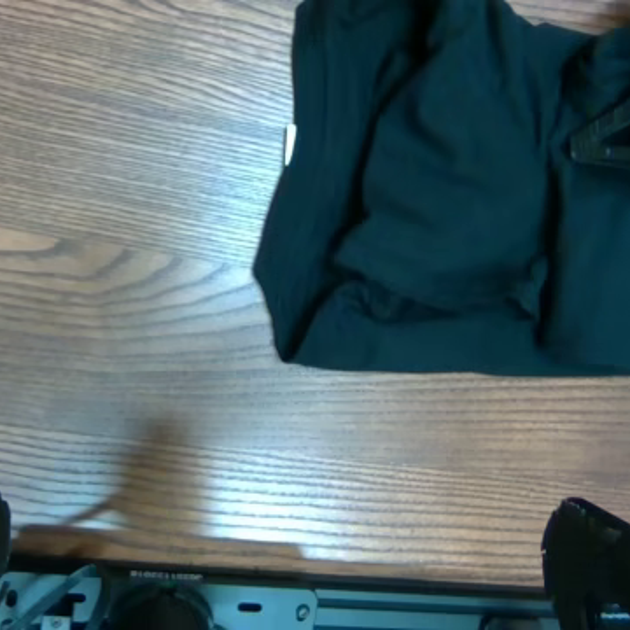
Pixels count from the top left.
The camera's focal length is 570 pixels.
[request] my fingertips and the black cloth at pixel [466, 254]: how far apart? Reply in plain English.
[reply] The gap is 31.5 cm.
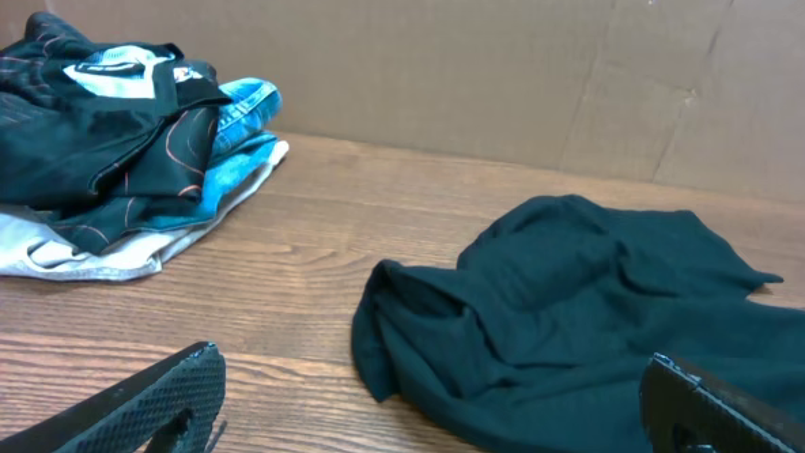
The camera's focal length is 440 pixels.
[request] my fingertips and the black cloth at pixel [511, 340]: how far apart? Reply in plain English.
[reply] The gap is 25.3 cm.
